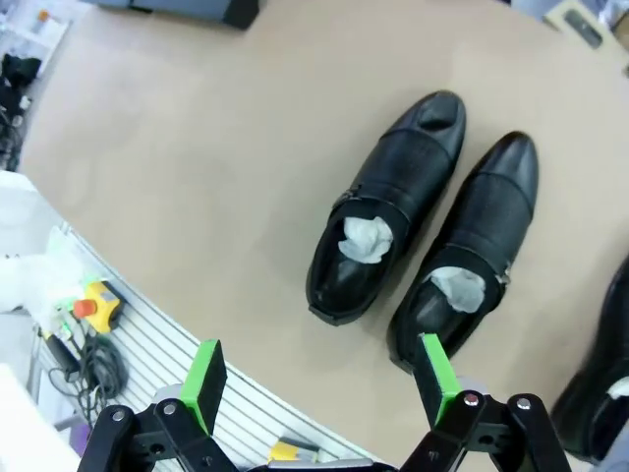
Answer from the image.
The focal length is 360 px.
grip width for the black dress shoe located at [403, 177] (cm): 8
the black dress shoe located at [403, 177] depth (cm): 32
